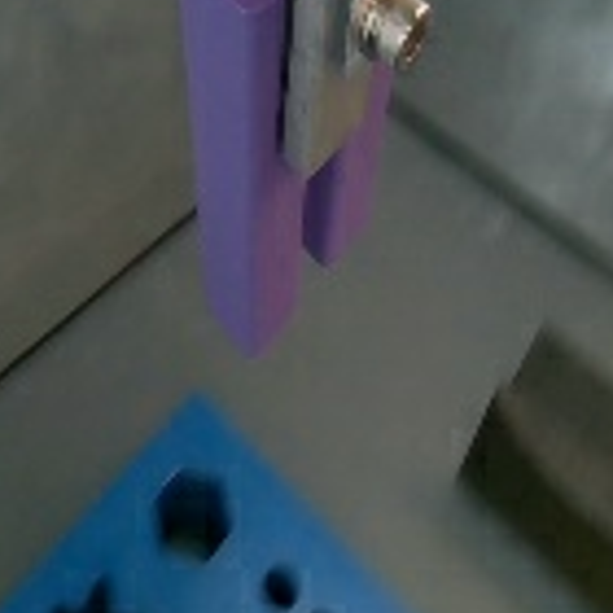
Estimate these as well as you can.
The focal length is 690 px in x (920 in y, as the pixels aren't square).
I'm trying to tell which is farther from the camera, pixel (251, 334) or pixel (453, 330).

Pixel (453, 330)

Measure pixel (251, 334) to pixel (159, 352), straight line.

32.0 centimeters

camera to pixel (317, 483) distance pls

45.6 centimeters

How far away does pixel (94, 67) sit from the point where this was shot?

48.7 centimeters

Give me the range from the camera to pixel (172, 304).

50.8 centimeters

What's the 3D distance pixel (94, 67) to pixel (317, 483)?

27.4 centimeters

